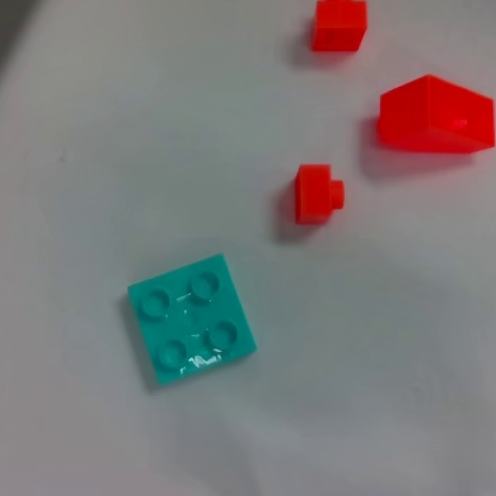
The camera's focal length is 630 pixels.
Depth of the teal block from the viewer? Roughly is fine. Reply in plain English. Answer: It's roughly 19 cm from the lens.
Would a 8 cm slot accommodate the teal block widthwise? (yes/no) Answer: Yes
Please compute the straight-line distance between the red wedge seen at (437, 114) and the teal block seen at (192, 331). Roughly is fine. Reply in plain English. Answer: ~10 cm
In the real world, how long is the red wedge? Roughly is fine. Reply in plain English. Answer: My estimate is 3 cm.
